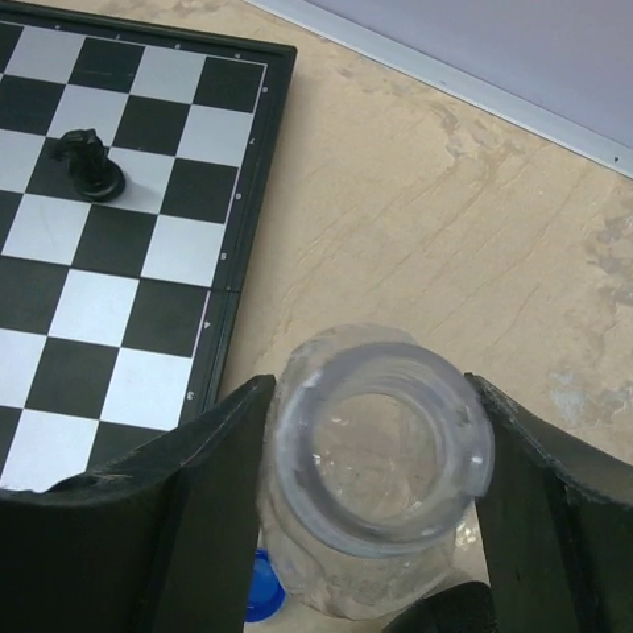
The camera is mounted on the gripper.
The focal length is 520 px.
Prompt: Suppose a straight sweep across the picture passes the bottle at pixel 413,478 and then the small blue cap at pixel 267,594. Does it end on the left or right side?
Response: left

Prompt: A person stands opposite the camera, facing it. Is 'reach left from the small blue cap at pixel 267,594' the right advice for getting the bottle at pixel 413,478?
Response: yes

Prompt: Would the small blue cap at pixel 267,594 lead if the small blue cap at pixel 267,594 and the bottle at pixel 413,478 got reeled in toward the camera together?
Response: no

Prompt: When rendering a z-buffer whose values increase with distance from the camera, which has the larger value, the small blue cap at pixel 267,594 or the bottle at pixel 413,478?
Response: the small blue cap

